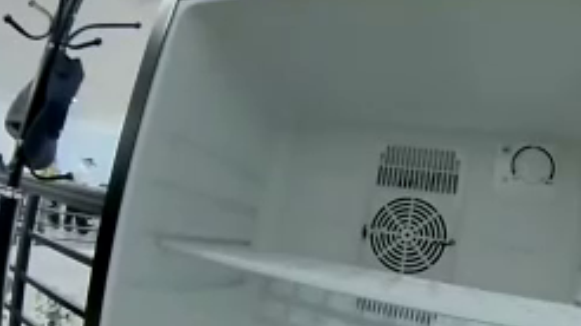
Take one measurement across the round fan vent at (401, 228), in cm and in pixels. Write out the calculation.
True size ≈ 8.8 cm
Edges: (380, 207), (435, 263)
Size in the image = √((435 - 380)² + (263 - 207)²) = 78 px
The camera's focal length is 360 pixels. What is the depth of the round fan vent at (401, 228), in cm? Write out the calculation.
Distance from the camera = focal length · true size / size in the image = 360 · 8.8 / 78 = 40.6 cm
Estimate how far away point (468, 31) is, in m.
0.240
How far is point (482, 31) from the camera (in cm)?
23.4
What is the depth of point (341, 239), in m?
0.423
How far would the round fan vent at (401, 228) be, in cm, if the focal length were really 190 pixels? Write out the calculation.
Distance from the camera = focal length · true size / size in the image = 190 · 8.8 / 78 = 21.4 cm
